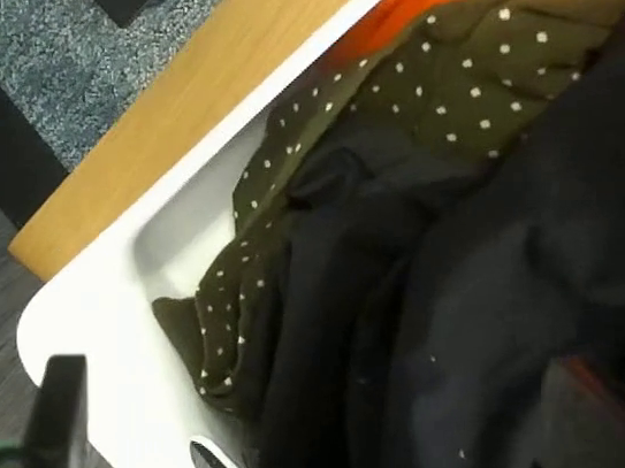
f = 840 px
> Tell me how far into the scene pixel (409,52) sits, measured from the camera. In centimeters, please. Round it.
37 cm
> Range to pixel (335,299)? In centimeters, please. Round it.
36 cm
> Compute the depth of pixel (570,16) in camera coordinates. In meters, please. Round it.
0.36 m
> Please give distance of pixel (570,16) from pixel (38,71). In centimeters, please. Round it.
91 cm
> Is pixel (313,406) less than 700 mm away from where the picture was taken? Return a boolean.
true
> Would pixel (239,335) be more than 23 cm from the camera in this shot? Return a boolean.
true
